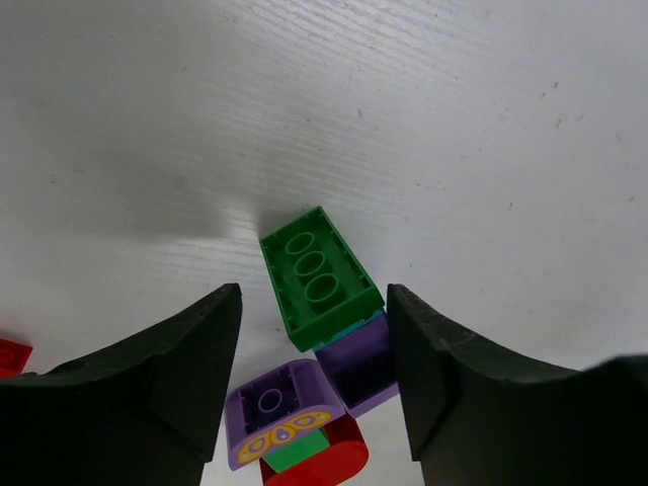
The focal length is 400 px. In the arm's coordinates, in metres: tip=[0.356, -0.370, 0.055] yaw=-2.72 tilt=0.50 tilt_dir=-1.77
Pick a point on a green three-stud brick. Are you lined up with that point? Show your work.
Green three-stud brick: pixel (319, 276)
Spot straight below the gripper: (311, 291)
Offset right in the image ~ 0.001 m
Offset up in the image ~ 0.010 m
Image right, in the arm's axes = (cos(yaw), sin(yaw)) = (cos(-2.72), sin(-2.72)) = (-0.912, -0.409)
Image up, in the arm's axes = (-sin(yaw), cos(yaw)) = (0.409, -0.912)
Move = offset right * image right + offset up * image up = 0.001 * (-0.912, -0.409) + 0.010 * (0.409, -0.912) = (0.003, -0.010) m
Target = tip + move = (0.356, -0.370) + (0.003, -0.010) = (0.359, -0.380) m
Distance to move = sqrt(0.003**2 + (-0.010)**2) = 0.010 m
Lined up (within 0.02 m)? 0.010 < 0.02, so yes
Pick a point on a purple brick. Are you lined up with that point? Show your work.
Purple brick: pixel (356, 366)
Spot straight below the gripper: (311, 291)
Offset right in the image ~ 0.012 m
Offset up in the image ~ -0.026 m
Image right, in the arm's axes = (cos(yaw), sin(yaw)) = (cos(-2.72), sin(-2.72)) = (-0.912, -0.409)
Image up, in the arm's axes = (-sin(yaw), cos(yaw)) = (0.409, -0.912)
Move = offset right * image right + offset up * image up = 0.012 * (-0.912, -0.409) + (-0.026) * (0.409, -0.912) = (-0.022, 0.019) m
Target = tip + move = (0.356, -0.370) + (-0.022, 0.019) = (0.334, -0.351) m
Distance to move = sqrt((-0.022)**2 + 0.019**2) = 0.029 m
Lined up (within 0.02 m)? 0.029 >= 0.02, so no
